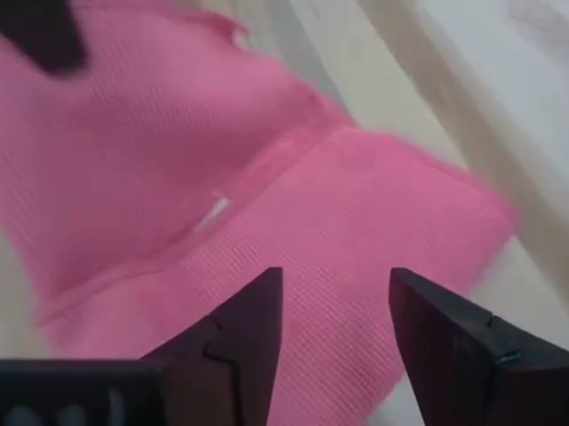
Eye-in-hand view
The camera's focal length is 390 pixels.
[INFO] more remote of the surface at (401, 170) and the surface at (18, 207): the surface at (401, 170)
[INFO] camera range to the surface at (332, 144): 18.2 centimeters
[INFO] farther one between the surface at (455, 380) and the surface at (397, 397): the surface at (397, 397)
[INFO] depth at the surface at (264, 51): 22.8 centimeters
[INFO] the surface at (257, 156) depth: 16.8 centimeters
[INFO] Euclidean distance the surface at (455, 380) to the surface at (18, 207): 13.6 centimeters
